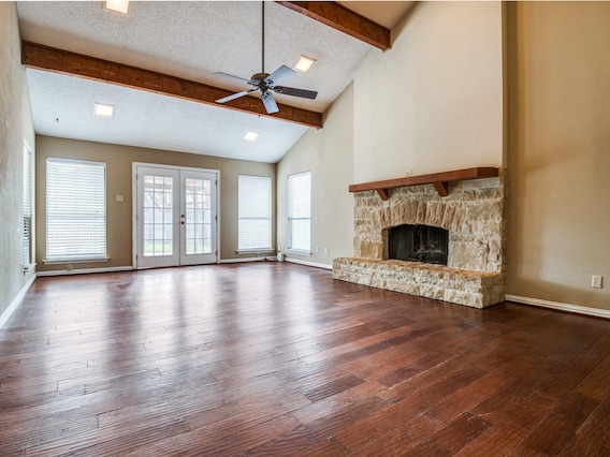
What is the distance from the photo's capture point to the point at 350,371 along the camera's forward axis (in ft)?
7.20

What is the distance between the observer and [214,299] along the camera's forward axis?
13.8 feet

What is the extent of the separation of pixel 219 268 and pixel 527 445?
6265 mm

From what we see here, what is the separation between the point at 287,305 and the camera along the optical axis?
3.94 m

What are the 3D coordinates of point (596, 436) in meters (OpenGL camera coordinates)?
(1.32, -0.94, -1.59)

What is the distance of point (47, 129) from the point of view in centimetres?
582

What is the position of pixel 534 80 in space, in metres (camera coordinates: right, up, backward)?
(2.61, 1.68, -3.96)

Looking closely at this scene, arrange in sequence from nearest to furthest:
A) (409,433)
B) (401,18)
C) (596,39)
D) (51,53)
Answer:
(409,433) < (596,39) < (51,53) < (401,18)

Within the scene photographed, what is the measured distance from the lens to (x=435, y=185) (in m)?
4.50

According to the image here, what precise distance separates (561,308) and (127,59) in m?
6.32

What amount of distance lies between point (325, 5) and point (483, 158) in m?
2.72

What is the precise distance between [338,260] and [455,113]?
2727 mm

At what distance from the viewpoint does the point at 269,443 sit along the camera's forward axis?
4.83 ft

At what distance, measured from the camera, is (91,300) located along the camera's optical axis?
4075 mm

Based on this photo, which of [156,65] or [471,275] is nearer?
[471,275]

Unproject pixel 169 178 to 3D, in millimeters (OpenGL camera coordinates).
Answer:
(-2981, 1094, -7286)

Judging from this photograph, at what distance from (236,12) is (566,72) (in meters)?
3.86

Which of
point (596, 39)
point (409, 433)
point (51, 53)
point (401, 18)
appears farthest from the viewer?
point (401, 18)

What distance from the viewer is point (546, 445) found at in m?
1.51

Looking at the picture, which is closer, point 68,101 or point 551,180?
point 551,180

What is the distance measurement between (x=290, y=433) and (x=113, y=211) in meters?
6.50

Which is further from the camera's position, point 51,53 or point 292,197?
point 292,197

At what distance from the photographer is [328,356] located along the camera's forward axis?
2.43 m
